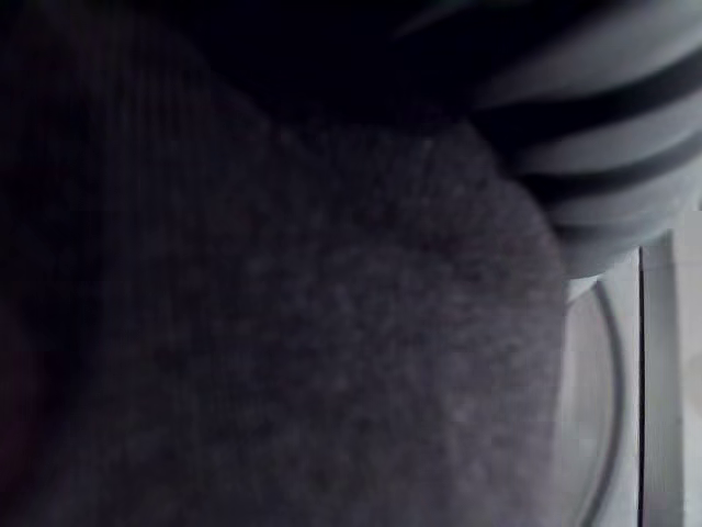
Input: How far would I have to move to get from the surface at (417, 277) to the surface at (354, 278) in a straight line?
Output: 1.3 cm.
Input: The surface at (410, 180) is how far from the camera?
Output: 6.7 cm.
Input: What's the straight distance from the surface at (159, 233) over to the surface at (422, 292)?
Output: 5.8 cm.
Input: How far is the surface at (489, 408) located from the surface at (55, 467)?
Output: 9.2 cm.
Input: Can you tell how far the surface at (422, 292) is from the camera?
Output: 6.6 cm.
